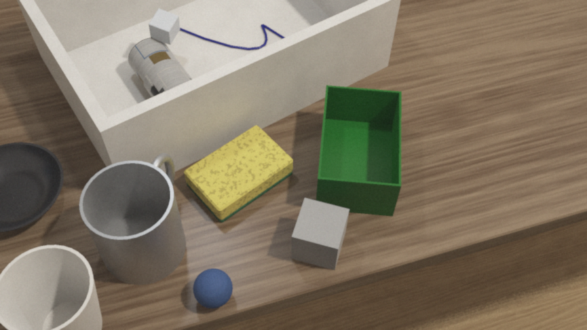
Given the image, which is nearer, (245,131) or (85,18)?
(245,131)

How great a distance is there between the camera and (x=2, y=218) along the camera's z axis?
0.71 metres

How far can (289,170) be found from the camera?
743 mm

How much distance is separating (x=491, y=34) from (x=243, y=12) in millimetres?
347

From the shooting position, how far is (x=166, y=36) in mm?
791

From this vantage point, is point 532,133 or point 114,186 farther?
point 532,133

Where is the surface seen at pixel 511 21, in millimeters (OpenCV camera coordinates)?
(308, -202, 910)

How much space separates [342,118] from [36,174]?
36.8cm

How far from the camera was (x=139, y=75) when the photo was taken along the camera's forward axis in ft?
2.60

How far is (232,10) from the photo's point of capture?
0.91 metres

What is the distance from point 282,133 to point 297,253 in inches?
6.78

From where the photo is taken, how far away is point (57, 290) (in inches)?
25.16

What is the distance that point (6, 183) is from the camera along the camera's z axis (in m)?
0.74

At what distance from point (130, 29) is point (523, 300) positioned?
3.516ft

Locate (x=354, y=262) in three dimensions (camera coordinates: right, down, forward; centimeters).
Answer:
(6.6, 10.4, 69.2)

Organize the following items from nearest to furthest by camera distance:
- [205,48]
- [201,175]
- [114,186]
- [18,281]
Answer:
[18,281] < [114,186] < [201,175] < [205,48]

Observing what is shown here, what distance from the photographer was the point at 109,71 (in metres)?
0.84
